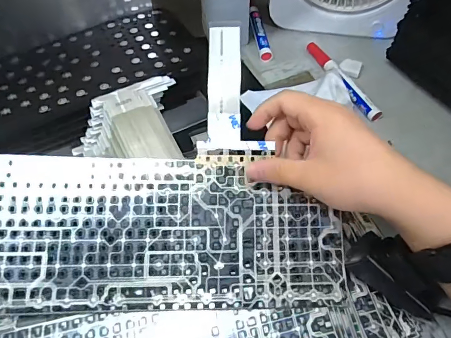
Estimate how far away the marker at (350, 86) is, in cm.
47.0
